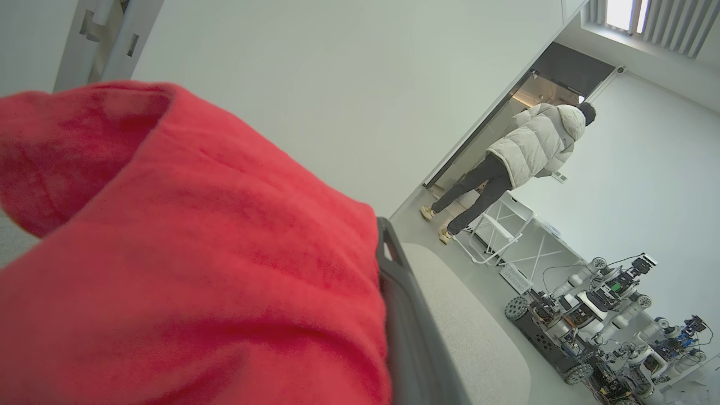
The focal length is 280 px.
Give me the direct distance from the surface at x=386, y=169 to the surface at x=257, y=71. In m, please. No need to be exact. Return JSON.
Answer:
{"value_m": 0.50}
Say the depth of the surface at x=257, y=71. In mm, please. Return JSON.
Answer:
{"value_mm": 523}
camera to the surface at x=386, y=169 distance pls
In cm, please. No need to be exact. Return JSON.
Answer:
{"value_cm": 93}
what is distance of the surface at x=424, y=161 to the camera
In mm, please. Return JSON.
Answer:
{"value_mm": 1006}
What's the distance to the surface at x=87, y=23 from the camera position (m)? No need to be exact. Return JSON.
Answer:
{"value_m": 0.36}
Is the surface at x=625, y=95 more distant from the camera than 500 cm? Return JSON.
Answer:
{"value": false}
